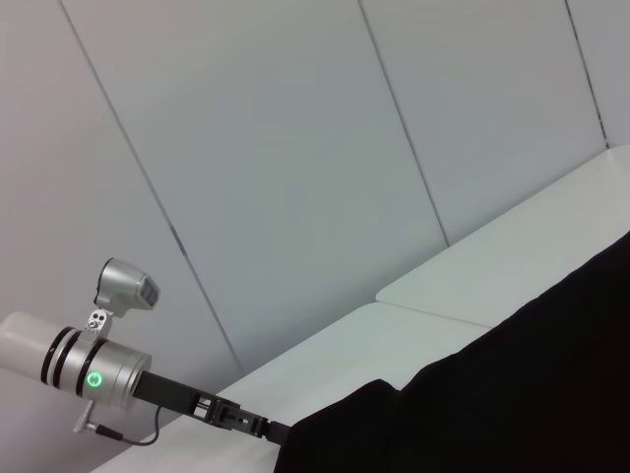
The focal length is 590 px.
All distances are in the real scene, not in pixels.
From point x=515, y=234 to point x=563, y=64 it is 36 cm.
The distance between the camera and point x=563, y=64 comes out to 106 cm.
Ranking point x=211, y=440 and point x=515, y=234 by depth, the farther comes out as point x=515, y=234.
